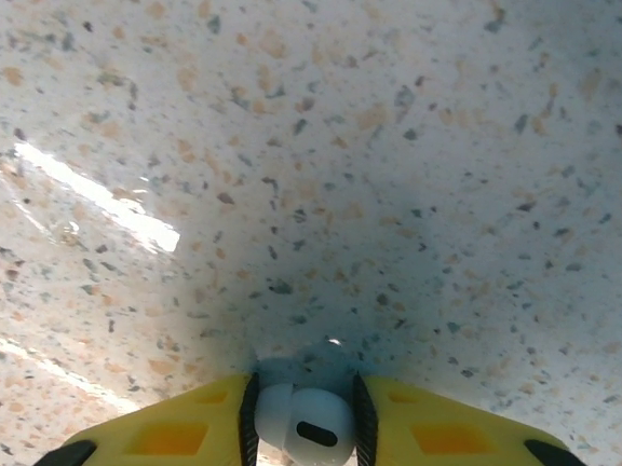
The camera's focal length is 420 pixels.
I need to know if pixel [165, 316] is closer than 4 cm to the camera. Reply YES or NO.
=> NO
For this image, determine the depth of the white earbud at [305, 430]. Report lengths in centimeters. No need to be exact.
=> 8 cm or so.
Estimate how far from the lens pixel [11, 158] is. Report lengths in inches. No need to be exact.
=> The depth is 3 in.
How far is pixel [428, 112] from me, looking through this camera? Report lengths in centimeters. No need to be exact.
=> Somewhere near 7 cm.
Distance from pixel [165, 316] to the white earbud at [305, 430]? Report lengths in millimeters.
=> roughly 36 mm
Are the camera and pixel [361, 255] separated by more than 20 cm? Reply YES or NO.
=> NO
